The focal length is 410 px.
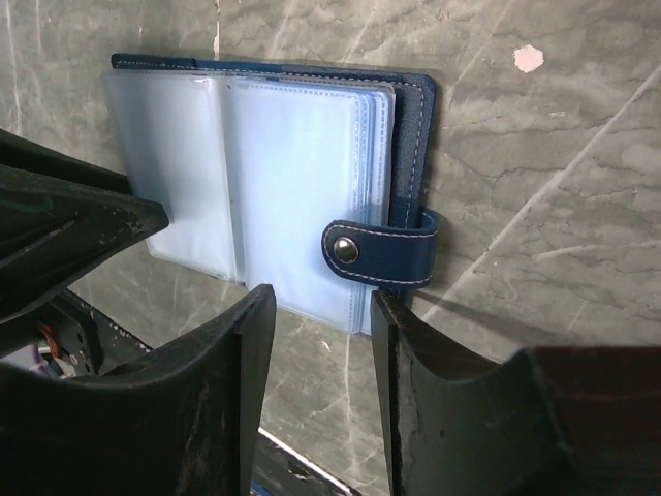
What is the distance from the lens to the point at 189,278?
9.24 inches

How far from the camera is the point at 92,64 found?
0.21m

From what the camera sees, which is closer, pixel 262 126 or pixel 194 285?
pixel 262 126

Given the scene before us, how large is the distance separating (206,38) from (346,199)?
0.09 meters

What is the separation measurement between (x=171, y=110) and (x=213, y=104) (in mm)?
25

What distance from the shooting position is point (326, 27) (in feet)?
0.45

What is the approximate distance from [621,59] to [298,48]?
0.10 meters

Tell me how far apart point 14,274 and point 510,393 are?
0.20m

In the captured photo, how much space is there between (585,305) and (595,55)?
0.235 feet

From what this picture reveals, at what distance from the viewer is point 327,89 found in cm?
13.2

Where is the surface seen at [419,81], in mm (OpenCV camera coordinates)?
(25, -50, 124)

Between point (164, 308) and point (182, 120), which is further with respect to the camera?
point (164, 308)

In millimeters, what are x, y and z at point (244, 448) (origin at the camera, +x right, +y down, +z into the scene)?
(-23, 51, 101)

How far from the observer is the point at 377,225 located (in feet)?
0.43

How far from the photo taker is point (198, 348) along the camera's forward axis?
0.264ft

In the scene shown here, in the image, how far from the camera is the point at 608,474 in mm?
30

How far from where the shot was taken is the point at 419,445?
0.07 meters

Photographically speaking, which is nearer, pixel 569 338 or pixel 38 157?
pixel 569 338

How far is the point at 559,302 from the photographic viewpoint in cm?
12.9

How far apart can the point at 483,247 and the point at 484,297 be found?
1.9 cm

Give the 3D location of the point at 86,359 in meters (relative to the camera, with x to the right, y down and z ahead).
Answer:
(-0.216, 0.098, 0.344)

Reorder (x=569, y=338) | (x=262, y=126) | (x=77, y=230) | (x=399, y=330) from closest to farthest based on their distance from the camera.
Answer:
1. (x=399, y=330)
2. (x=569, y=338)
3. (x=262, y=126)
4. (x=77, y=230)

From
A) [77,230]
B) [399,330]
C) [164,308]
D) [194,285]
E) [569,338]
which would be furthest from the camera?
[164,308]
